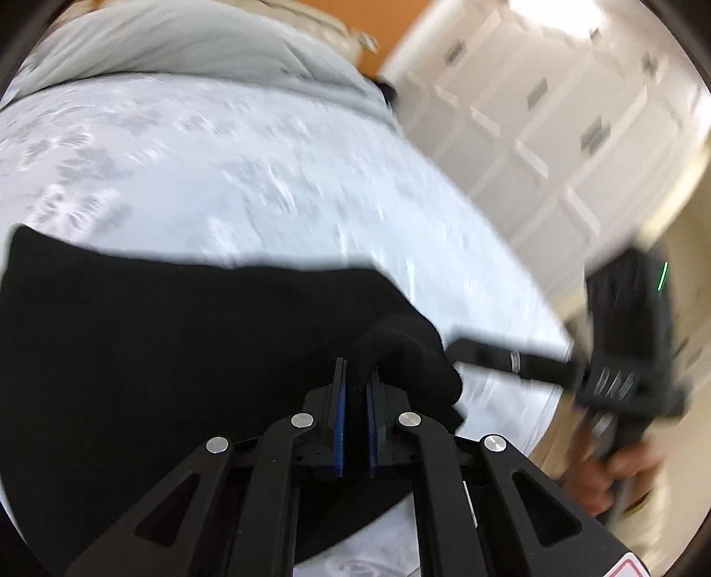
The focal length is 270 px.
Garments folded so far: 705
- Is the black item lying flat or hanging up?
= lying flat
- Under 3 inches from the camera, point x=296, y=289? Yes or no?
= No
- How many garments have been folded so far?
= 705 garments have been folded so far.
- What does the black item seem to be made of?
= soft fabric
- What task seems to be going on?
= Someone seems to be folding or handling a black garment on a bed with hand-held grippers.
- Based on this photo, what's the distance between point x=125, y=329 and point x=188, y=292? (in inches) A rough figure will do. Number only.
= 2
- Check whether the spot seen at x=177, y=337 lies at a greater depth than point x=495, y=383. Yes or no?
= No
